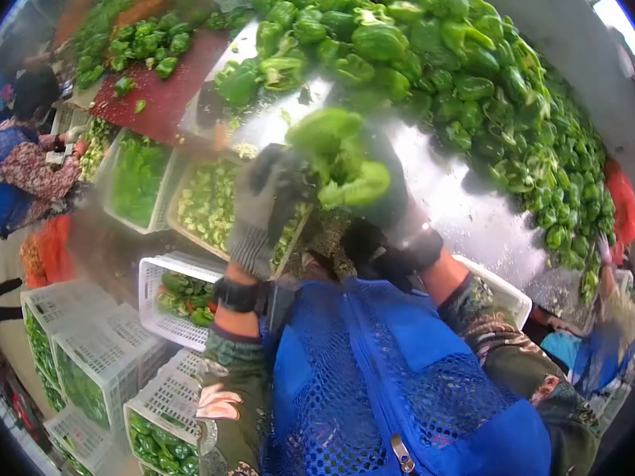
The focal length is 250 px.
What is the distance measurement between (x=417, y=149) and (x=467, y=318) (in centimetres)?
52.4

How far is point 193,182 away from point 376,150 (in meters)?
0.86

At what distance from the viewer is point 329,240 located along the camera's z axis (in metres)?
1.16

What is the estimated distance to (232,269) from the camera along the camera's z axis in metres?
0.26

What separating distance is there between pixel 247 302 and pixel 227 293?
0.03 meters

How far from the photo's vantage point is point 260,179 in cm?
22.8

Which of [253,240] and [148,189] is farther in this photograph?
[148,189]

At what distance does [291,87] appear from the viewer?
58.4 centimetres

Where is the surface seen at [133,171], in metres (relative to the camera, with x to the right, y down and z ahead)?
(-0.785, -0.269, 0.793)

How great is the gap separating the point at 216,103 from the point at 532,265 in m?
1.23

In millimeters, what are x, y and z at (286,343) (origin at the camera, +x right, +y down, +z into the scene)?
(-32, 110, 236)

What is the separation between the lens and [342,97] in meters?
0.60

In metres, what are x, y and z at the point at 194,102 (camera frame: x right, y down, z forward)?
(-0.373, -0.403, 0.584)

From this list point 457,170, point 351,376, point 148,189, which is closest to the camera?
point 351,376

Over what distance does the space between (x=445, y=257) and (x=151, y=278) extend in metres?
1.21

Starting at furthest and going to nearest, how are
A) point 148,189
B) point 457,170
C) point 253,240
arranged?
point 148,189 > point 457,170 > point 253,240

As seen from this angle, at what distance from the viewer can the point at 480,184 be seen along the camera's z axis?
646 millimetres

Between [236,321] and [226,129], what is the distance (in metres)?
0.52

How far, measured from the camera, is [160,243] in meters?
1.14

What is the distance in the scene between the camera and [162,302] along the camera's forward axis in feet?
3.24

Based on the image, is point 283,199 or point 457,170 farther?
point 457,170

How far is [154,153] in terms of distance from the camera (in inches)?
31.89
